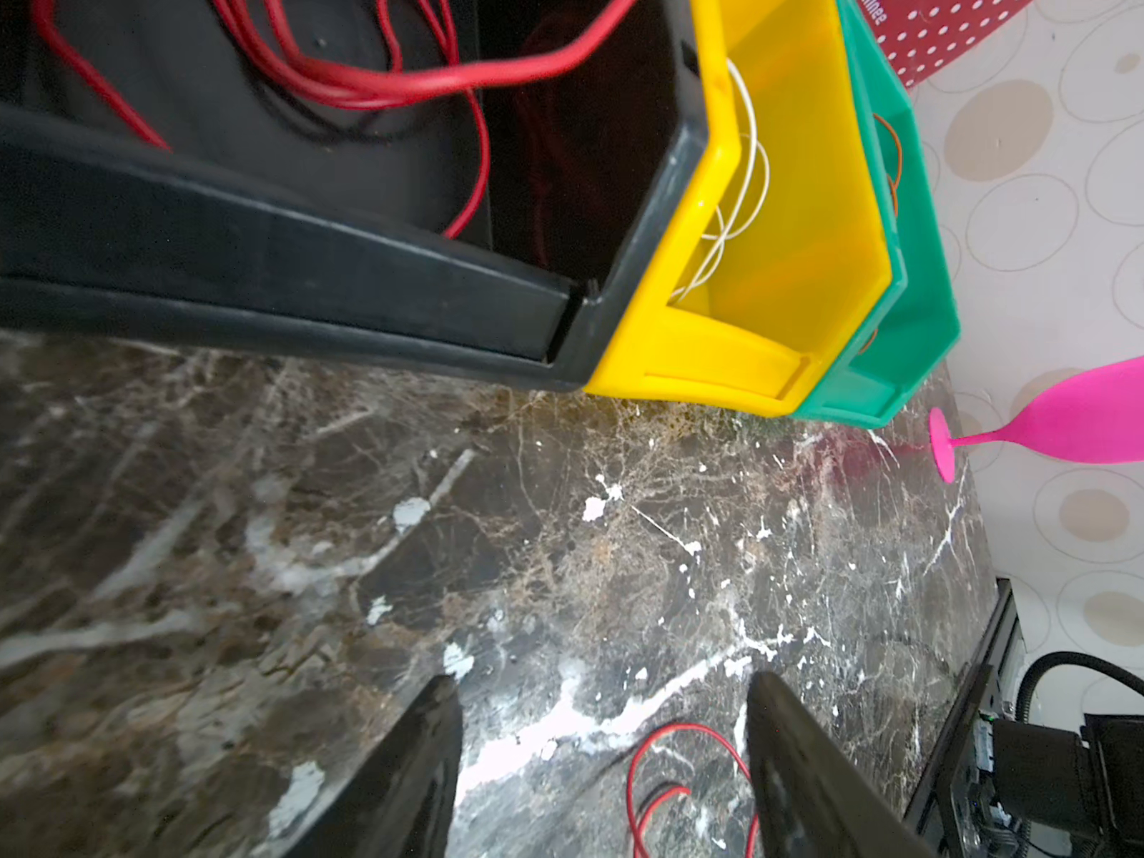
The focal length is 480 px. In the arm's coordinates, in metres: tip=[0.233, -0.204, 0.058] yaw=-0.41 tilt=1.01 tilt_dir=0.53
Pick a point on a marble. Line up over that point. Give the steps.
Marble: at (225, 540)
Where the gripper would land: (477, 667)
Offset right in the image ≈ -0.061 m
Offset up in the image ≈ 0.029 m
Image right, in the arm's axes = (cos(yaw), sin(yaw)) = (cos(-0.41), sin(-0.41)) = (0.917, -0.399)
Image up, in the arm's axes = (-sin(yaw), cos(yaw)) = (0.399, 0.917)
Move = offset right × image right + offset up × image up = -0.061 × (0.917, -0.399) + 0.029 × (0.399, 0.917) = (-0.044, 0.051) m
New position = tip + move = (0.233, -0.204) + (-0.044, 0.051) = (0.189, -0.153) m
Distance to move = √((-0.044)² + 0.051²) = 0.067 m
Lined up already (within 0.02 m)? 0.067 ≥ 0.02, so no
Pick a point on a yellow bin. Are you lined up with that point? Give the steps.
Yellow bin: at (745, 347)
Where the gripper would land: (477, 667)
Offset right in the image ≈ 0.072 m
Offset up in the image ≈ 0.096 m
Image right, in the arm's axes = (cos(yaw), sin(yaw)) = (cos(-0.41), sin(-0.41)) = (0.917, -0.399)
Image up, in the arm's axes = (-sin(yaw), cos(yaw)) = (0.399, 0.917)
Move = offset right × image right + offset up × image up = 0.072 × (0.917, -0.399) + 0.096 × (0.399, 0.917) = (0.104, 0.059) m
New position = tip + move = (0.233, -0.204) + (0.104, 0.059) = (0.337, -0.145) m
Distance to move = √(0.104² + 0.059²) = 0.120 m
Lined up (within 0.02 m)? 0.120 ≥ 0.02, so no
